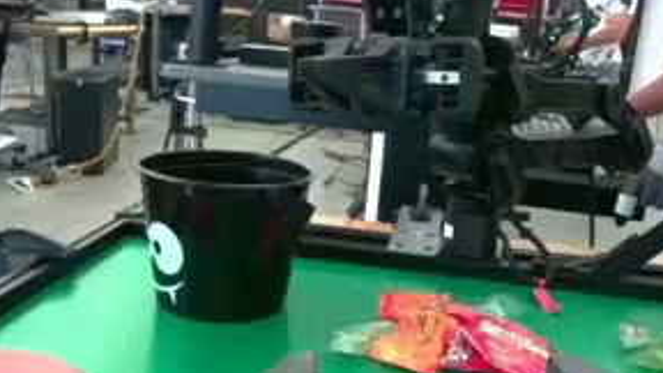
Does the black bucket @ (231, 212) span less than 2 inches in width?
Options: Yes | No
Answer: No
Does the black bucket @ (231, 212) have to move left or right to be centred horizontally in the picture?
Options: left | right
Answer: right
